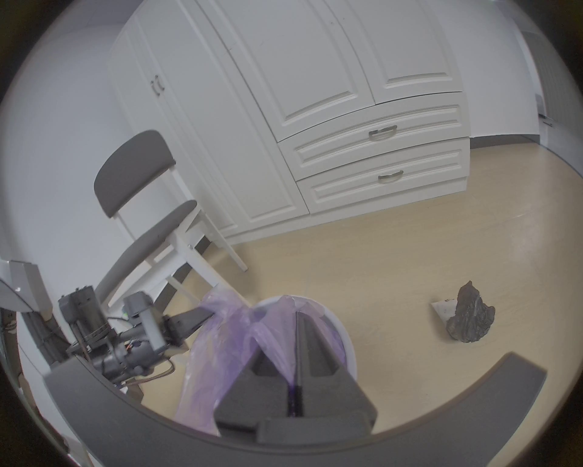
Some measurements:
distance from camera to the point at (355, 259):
55.2 centimeters
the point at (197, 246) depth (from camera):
119.8 centimeters
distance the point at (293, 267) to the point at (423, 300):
48.6 centimeters
